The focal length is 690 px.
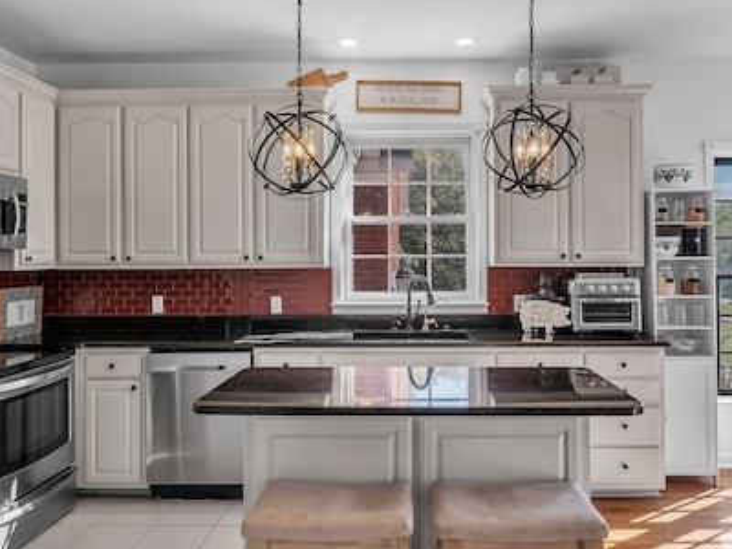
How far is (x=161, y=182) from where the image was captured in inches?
169

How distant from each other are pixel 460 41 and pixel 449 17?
415mm

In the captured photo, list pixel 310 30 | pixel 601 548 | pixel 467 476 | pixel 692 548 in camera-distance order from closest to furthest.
pixel 601 548, pixel 467 476, pixel 692 548, pixel 310 30

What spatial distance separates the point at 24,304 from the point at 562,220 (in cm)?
339

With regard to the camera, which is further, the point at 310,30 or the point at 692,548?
the point at 310,30

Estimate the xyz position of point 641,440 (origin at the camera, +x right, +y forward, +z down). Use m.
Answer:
(1.59, 3.92, 0.95)

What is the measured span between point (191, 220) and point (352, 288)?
115cm

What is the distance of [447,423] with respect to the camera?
90.2 inches

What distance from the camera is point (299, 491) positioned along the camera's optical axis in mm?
2130

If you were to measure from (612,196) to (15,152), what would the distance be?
349 centimetres

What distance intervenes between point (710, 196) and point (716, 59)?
1033 mm

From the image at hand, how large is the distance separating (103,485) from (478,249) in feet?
8.92

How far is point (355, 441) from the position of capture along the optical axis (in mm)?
2311

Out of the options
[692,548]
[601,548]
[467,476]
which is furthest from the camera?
[692,548]

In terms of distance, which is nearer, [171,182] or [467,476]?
[467,476]

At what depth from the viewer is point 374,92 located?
459cm

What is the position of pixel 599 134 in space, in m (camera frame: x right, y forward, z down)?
(1.44, 4.14, -0.87)

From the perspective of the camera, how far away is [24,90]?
3.97m

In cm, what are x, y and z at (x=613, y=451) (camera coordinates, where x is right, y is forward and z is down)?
(143, 393, 102)

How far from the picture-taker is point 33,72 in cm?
472

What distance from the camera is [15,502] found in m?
3.38

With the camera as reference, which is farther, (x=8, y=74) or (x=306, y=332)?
(x=306, y=332)

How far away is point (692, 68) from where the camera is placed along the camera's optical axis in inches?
177
